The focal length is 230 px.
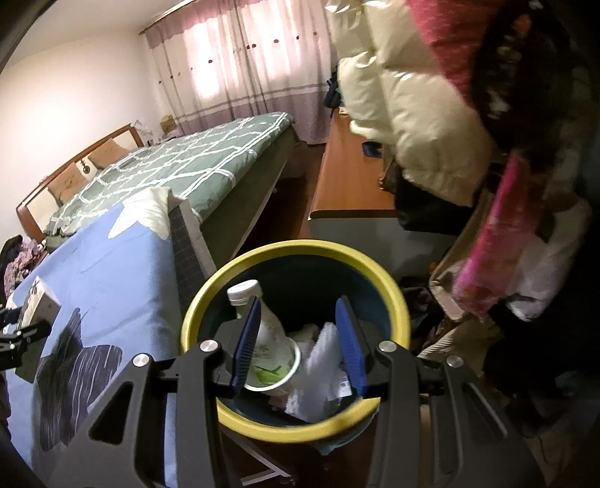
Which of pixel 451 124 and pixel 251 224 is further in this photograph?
pixel 251 224

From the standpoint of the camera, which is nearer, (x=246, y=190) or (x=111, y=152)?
(x=246, y=190)

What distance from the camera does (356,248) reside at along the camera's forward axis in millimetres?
620

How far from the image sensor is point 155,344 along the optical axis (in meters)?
0.162

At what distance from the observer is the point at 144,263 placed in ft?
0.803

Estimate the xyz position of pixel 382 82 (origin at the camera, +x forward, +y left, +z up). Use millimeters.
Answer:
(180, -87, 167)

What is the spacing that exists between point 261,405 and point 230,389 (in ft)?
0.882

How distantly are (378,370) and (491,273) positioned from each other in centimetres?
15.5

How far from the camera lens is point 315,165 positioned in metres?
2.393

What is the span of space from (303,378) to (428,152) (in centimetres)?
29.6

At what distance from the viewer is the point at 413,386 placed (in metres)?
0.054

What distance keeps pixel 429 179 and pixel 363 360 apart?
0.629 ft

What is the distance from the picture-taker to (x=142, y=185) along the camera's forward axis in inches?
45.06

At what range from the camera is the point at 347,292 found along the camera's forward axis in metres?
0.294

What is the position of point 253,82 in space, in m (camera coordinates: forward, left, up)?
(2.309, 0.542, 2.041)

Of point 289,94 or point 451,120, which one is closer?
point 451,120

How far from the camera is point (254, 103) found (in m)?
2.504
